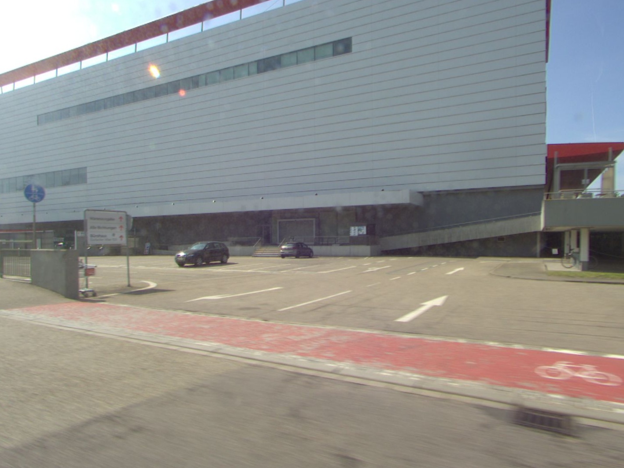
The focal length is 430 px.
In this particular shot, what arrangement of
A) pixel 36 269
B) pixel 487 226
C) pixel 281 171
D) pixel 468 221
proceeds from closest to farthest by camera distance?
pixel 36 269, pixel 487 226, pixel 468 221, pixel 281 171

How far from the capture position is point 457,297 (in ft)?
40.7

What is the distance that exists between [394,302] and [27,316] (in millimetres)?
8421

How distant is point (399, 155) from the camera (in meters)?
43.8

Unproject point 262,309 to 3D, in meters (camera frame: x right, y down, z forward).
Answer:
(-1.18, 1.71, 10.19)

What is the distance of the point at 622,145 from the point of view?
116ft

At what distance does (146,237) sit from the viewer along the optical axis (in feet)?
190

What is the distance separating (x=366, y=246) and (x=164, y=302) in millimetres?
30511

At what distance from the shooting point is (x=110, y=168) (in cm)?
6387

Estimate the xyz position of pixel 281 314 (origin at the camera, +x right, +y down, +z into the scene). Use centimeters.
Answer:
(-69, 172, 961)

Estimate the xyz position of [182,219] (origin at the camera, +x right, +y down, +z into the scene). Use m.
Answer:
(-17.56, -1.94, 58.05)

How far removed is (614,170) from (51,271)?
24.0 meters

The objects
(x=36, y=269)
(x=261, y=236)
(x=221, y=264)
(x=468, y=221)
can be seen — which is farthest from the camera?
(x=261, y=236)

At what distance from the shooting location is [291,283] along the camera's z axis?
16547 mm

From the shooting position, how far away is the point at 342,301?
11.7m

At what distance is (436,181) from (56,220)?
203 ft

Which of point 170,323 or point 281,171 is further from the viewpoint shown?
point 281,171

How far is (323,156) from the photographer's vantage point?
4765 cm

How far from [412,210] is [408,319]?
118 ft

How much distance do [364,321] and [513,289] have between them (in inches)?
322

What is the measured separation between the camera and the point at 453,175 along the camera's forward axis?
41.3 m

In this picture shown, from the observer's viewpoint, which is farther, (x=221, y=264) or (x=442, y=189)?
(x=442, y=189)

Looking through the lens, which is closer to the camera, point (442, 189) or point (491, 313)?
point (491, 313)
